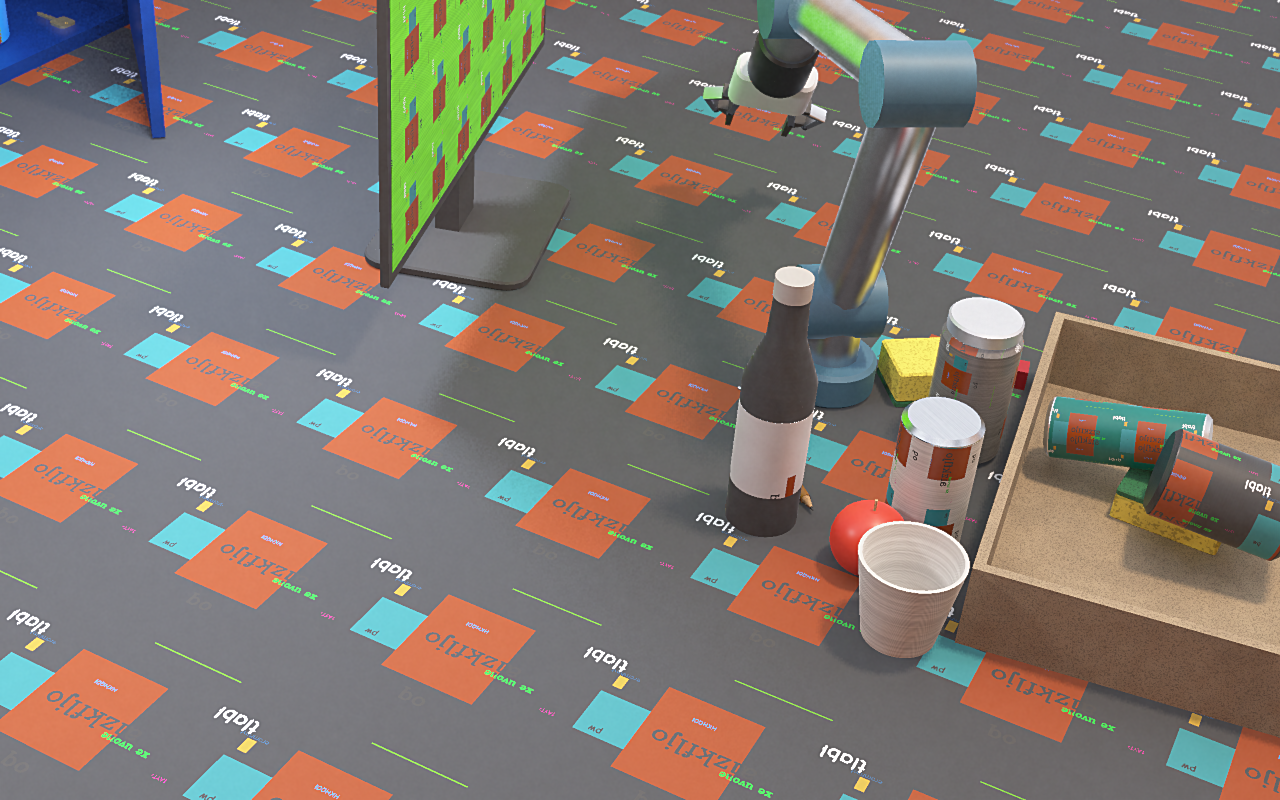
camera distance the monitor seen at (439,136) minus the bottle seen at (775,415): 0.25 m.
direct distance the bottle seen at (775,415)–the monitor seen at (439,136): 0.46 m.
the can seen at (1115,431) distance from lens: 1.47 m.
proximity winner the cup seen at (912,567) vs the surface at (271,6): The cup seen at (912,567).
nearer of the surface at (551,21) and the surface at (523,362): The surface at (523,362).
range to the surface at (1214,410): 1.60 m.
